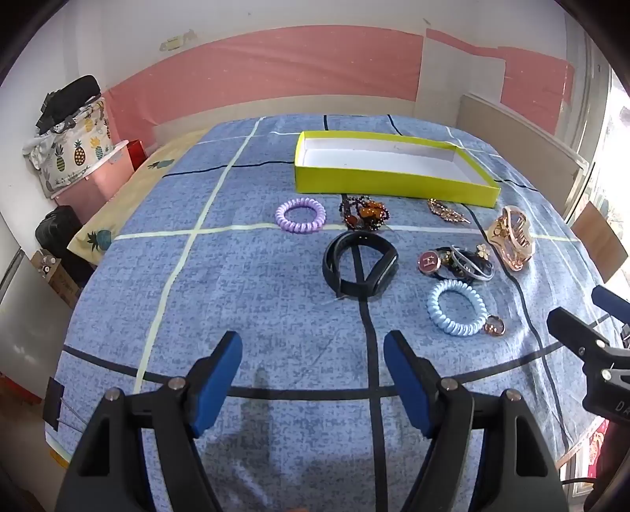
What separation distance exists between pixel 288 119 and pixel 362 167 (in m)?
0.301

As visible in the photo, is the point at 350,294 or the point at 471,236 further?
the point at 471,236

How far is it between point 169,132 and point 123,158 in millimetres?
439

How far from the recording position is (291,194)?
0.269 meters

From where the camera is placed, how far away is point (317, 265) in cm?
19.8

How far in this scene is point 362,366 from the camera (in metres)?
0.140

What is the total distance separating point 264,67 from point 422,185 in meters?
1.354

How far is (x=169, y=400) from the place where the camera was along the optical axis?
6.1cm

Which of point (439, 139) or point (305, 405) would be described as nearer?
point (305, 405)

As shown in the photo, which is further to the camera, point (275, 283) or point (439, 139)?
point (439, 139)

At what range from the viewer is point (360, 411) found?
0.122m

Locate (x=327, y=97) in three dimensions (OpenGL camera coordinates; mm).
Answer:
(88, 1008, -1148)

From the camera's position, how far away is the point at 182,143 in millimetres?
1198

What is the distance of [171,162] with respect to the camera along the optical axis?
101.8 cm

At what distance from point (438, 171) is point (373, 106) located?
1.191m

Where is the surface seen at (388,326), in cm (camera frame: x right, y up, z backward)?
(5.3, -3.8, -15.9)

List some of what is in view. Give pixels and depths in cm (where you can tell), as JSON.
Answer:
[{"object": "amber bead bracelet", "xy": [365, 213]}, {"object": "bed", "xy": [197, 295], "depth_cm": 17.8}, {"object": "yellow box", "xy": [394, 173], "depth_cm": 24.2}, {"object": "purple coil tie", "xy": [300, 216]}, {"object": "black wristband", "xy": [360, 272]}]

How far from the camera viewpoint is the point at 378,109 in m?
1.178
